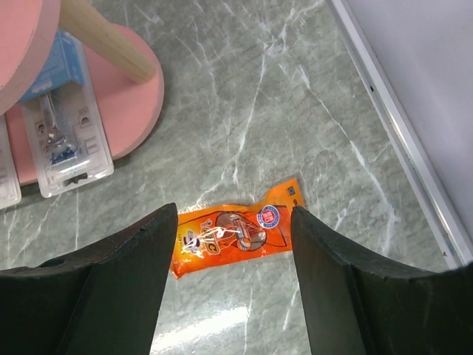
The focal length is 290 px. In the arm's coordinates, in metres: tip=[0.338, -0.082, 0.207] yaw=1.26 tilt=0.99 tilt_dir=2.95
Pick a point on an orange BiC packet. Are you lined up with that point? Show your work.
Orange BiC packet: pixel (222, 234)
Where the gripper would land if it went straight down: (266, 209)
Offset right in the picture ≈ -0.050 m
Offset up in the picture ≈ -0.029 m
Picture right, in the arm's axes = (cos(yaw), sin(yaw)) = (cos(1.26), sin(1.26)) = (0.306, 0.952)
Picture up, in the arm's axes = (-sin(yaw), cos(yaw)) = (-0.952, 0.306)
Move = offset right * picture right + offset up * picture up = -0.050 * (0.306, 0.952) + (-0.029) * (-0.952, 0.306) = (0.012, -0.056) m
Goal = tip + move = (0.338, -0.082) + (0.012, -0.056) = (0.350, -0.138) m
Distance to move = sqrt(0.012^2 + (-0.056)^2) = 0.057 m
Lined up (within 0.02 m)? 0.057 >= 0.02, so no
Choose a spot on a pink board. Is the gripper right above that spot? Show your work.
Pink board: pixel (130, 106)
Where the gripper would land if it went straight down: (266, 209)
Offset right in the picture ≈ -0.164 m
Offset up in the picture ≈ 0.123 m
Picture right, in the arm's axes = (cos(yaw), sin(yaw)) = (cos(1.26), sin(1.26)) = (0.306, 0.952)
Picture up, in the arm's axes = (-sin(yaw), cos(yaw)) = (-0.952, 0.306)
Move = offset right * picture right + offset up * picture up = -0.164 * (0.306, 0.952) + 0.123 * (-0.952, 0.306) = (-0.167, -0.118) m
Goal = tip + move = (0.338, -0.082) + (-0.167, -0.118) = (0.171, -0.200) m
Distance to move = sqrt((-0.167)^2 + (-0.118)^2) = 0.204 m
Lined up (within 0.02 m)? 0.204 >= 0.02, so no
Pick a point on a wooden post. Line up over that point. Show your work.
Wooden post: pixel (79, 18)
Where the gripper would land if it went straight down: (266, 209)
Offset right in the picture ≈ -0.135 m
Offset up in the picture ≈ 0.152 m
Picture right, in the arm's axes = (cos(yaw), sin(yaw)) = (cos(1.26), sin(1.26)) = (0.306, 0.952)
Picture up, in the arm's axes = (-sin(yaw), cos(yaw)) = (-0.952, 0.306)
Move = offset right * picture right + offset up * picture up = -0.135 * (0.306, 0.952) + 0.152 * (-0.952, 0.306) = (-0.186, -0.082) m
Goal = tip + move = (0.338, -0.082) + (-0.186, -0.082) = (0.152, -0.164) m
Distance to move = sqrt((-0.186)^2 + (-0.082)^2) = 0.203 m
Lined up already (within 0.02 m)? 0.203 >= 0.02, so no
